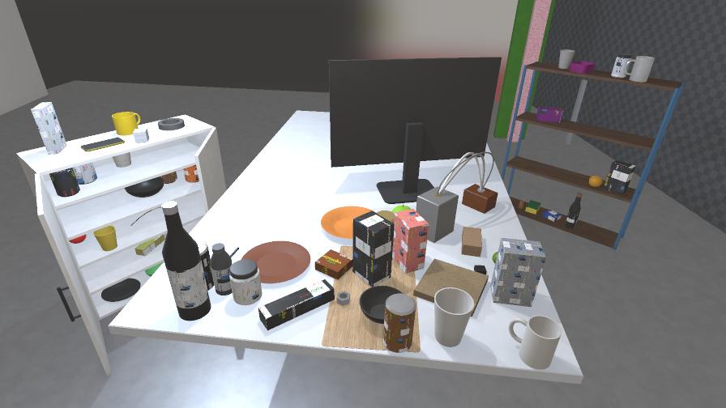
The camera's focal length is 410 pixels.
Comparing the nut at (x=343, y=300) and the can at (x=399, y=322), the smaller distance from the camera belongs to the can.
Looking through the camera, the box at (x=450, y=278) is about 111.5 cm away.
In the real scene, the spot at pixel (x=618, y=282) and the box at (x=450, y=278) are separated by 150.8 cm, point to point.
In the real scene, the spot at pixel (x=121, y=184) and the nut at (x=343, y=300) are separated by 122.9 cm, point to point.
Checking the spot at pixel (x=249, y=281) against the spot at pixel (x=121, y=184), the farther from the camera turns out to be the spot at pixel (x=121, y=184).
